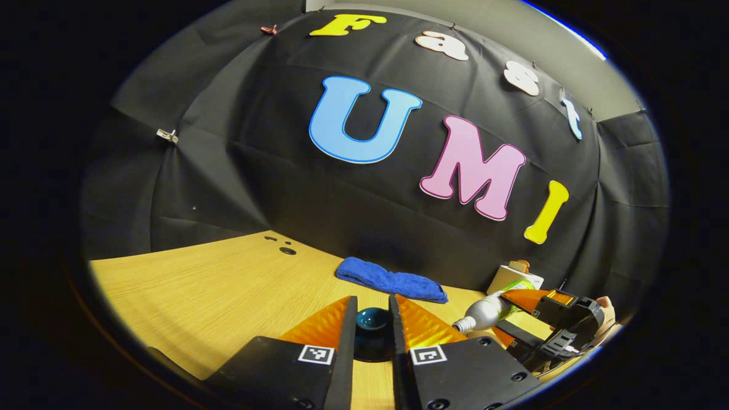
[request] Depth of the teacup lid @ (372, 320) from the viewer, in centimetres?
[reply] Its depth is about 11.5 cm.
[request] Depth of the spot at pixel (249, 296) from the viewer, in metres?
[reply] It's about 0.271 m away.
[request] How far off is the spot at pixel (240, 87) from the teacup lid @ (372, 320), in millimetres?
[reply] That's roughly 926 mm.
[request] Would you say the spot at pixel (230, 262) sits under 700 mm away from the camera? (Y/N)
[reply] Y
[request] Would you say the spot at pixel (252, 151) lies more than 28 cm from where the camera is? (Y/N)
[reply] Y
